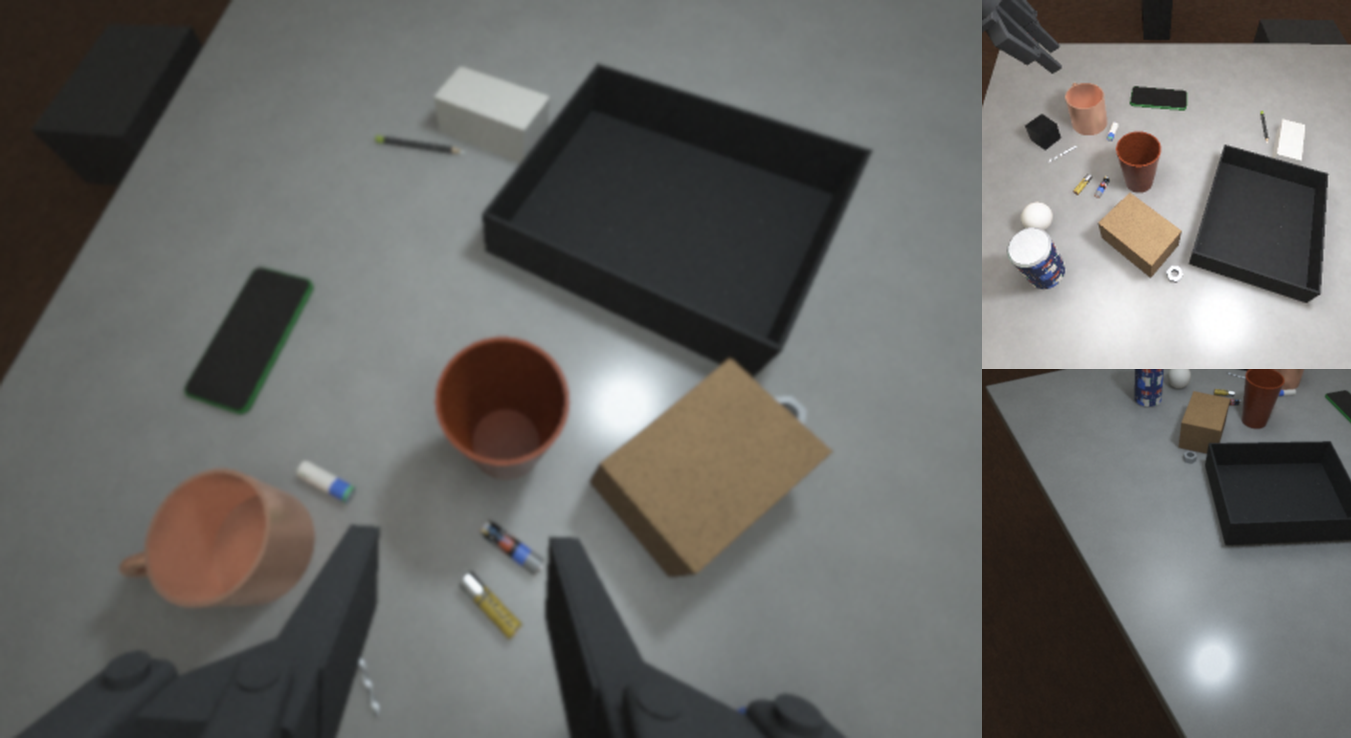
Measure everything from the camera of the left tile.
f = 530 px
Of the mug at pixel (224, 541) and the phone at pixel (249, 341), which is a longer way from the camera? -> the phone
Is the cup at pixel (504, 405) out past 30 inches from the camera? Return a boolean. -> false
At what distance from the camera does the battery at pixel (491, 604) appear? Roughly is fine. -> 15 inches
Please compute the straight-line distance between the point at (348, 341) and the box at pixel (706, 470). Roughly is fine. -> 13 inches
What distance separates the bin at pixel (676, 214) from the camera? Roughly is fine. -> 21 inches
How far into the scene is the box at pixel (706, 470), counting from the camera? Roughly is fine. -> 14 inches
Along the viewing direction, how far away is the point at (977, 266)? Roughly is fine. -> 19 inches
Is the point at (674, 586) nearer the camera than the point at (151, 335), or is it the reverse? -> the point at (674, 586)
